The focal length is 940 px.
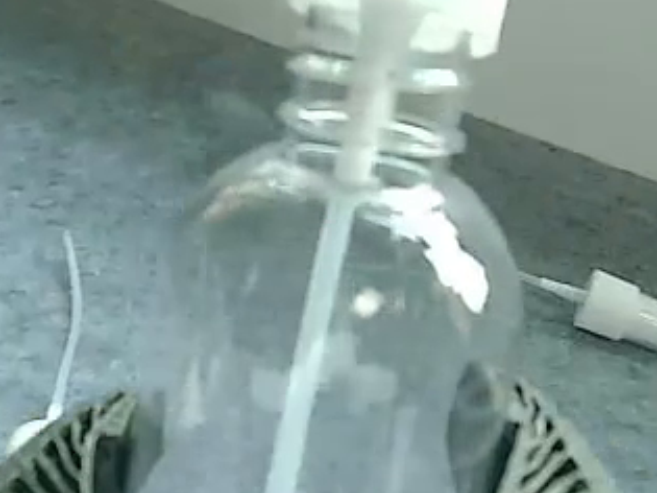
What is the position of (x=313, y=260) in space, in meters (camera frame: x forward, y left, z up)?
(0.096, 0.001, -0.001)

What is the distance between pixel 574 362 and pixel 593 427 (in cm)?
3.2

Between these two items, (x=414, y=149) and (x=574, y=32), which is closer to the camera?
(x=414, y=149)

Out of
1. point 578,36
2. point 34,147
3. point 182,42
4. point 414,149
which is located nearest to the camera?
point 414,149

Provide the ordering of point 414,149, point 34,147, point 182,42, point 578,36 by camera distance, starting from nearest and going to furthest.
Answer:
point 414,149 < point 34,147 < point 578,36 < point 182,42

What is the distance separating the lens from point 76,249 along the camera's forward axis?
1.173ft

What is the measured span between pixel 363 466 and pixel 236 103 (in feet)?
1.276

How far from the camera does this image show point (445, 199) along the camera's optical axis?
10.0 cm

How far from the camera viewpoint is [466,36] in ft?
0.310

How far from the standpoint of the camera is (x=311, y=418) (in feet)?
0.325

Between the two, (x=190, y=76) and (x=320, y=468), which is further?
(x=190, y=76)

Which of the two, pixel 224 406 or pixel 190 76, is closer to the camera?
pixel 224 406

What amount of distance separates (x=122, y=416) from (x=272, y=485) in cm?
2.2

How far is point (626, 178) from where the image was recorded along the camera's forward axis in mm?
467

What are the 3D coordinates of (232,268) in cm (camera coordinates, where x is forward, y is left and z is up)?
(10.0, 1.0, -0.2)

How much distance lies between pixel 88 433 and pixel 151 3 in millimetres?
497

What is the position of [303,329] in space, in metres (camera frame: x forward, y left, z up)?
(0.097, 0.003, -0.009)

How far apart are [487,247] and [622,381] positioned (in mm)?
259

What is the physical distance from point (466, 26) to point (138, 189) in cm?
31.8

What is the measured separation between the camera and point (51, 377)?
0.301m

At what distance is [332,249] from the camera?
0.096 meters

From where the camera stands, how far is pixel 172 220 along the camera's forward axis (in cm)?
38.3

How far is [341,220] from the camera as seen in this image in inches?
3.77
